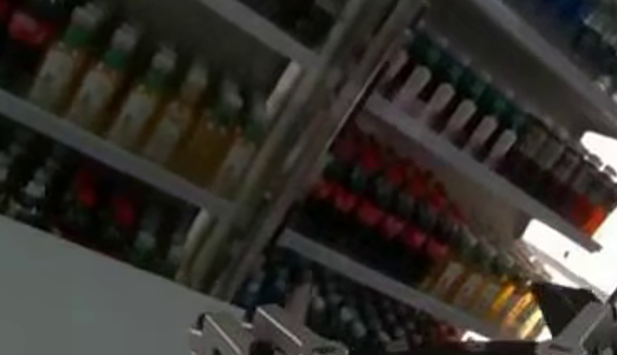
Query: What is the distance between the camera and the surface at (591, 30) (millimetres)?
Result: 1313 millimetres
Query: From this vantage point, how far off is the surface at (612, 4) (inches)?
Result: 51.5 inches
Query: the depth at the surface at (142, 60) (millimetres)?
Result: 1145 millimetres
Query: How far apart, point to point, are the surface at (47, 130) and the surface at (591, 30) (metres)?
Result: 1.251 metres
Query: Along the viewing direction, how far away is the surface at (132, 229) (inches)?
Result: 47.4 inches
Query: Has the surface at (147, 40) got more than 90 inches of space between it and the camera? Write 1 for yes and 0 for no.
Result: 0
